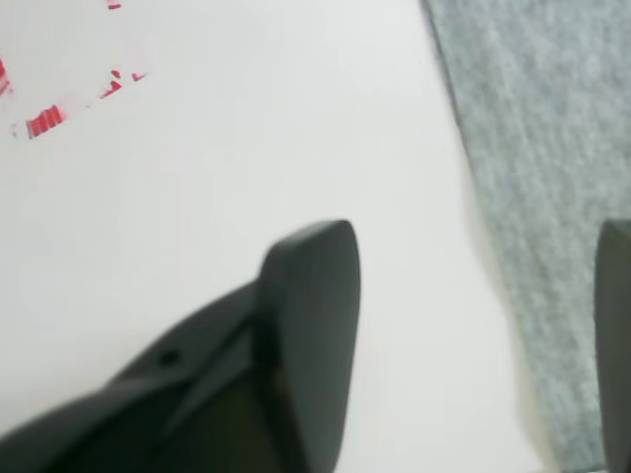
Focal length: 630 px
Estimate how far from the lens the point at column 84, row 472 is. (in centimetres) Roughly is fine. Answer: Looks like 7 cm.
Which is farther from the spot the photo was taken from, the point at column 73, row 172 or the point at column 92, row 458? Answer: The point at column 73, row 172.
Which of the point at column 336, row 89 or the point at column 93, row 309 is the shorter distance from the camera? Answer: The point at column 336, row 89 is closer.
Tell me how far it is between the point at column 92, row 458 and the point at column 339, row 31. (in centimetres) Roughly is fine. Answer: Around 19 cm, point to point.
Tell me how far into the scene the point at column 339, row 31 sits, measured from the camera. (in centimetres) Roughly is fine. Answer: Estimated at 23 cm.
